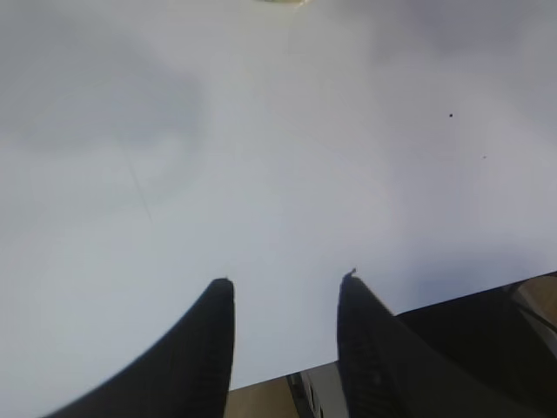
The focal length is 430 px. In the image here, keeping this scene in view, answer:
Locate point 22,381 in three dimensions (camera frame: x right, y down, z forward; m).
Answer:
(-0.185, 0.134, 0.311)

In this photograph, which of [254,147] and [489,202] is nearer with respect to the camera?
[254,147]

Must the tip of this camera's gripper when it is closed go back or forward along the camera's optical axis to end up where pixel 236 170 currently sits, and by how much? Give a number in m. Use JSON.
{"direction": "forward", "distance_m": 0.177}

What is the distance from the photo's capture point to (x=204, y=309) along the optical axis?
9.8 cm

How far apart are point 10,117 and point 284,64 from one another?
0.179 m

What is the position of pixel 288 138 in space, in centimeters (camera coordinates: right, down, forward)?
(0.7, -4.0, 29.7)

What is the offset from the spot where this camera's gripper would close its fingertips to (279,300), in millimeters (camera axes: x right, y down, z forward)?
(-2, 47, 199)

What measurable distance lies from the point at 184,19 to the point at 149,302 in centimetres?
19.5

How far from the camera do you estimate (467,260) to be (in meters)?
0.329

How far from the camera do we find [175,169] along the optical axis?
0.293m

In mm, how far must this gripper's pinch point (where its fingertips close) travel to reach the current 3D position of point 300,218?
189

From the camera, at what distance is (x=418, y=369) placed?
0.245 ft

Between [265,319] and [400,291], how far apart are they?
0.346 ft

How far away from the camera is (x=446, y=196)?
1.039 ft

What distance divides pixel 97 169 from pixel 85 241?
5.1 cm

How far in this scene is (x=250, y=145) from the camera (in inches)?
11.62

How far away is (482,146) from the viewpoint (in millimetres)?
312

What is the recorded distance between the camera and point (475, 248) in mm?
327

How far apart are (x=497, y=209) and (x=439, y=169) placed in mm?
56

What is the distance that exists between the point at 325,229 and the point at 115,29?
0.193 metres

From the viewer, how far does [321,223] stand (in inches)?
12.24

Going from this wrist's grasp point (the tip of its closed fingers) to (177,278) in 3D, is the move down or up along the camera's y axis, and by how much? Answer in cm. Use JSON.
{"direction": "down", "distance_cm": 2.8}

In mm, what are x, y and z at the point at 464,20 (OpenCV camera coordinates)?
(126, -119, 294)

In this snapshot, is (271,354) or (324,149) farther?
(271,354)

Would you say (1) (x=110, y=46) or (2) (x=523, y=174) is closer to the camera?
(1) (x=110, y=46)
